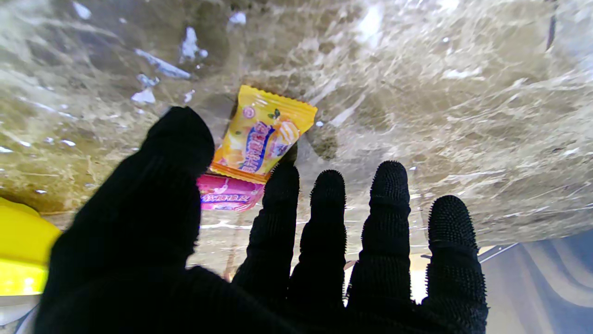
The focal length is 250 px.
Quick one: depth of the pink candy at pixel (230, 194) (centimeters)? about 17.0 centimeters
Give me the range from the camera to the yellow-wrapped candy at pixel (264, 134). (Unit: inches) about 4.7 inches
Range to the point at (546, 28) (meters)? about 0.095 meters
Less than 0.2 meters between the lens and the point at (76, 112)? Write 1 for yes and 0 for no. 1
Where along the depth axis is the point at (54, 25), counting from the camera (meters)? about 0.079 meters
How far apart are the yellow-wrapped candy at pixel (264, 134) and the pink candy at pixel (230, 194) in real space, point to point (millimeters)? about 67 millimeters
